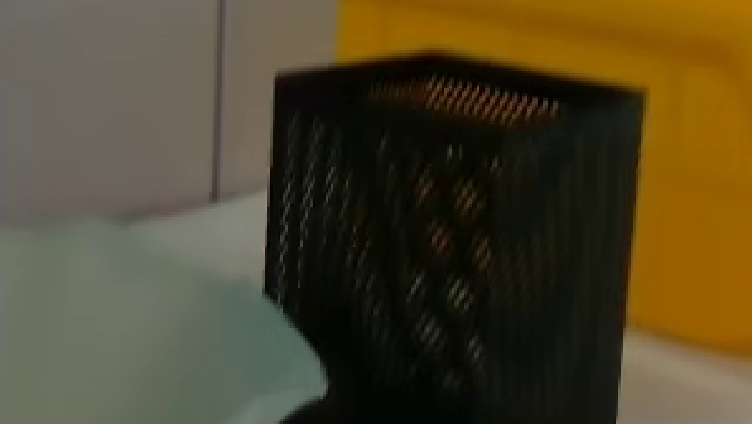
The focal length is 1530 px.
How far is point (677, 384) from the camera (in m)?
0.492
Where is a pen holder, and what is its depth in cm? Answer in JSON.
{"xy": [452, 195], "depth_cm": 36.5}
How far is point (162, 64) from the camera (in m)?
0.634
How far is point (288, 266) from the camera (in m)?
0.400
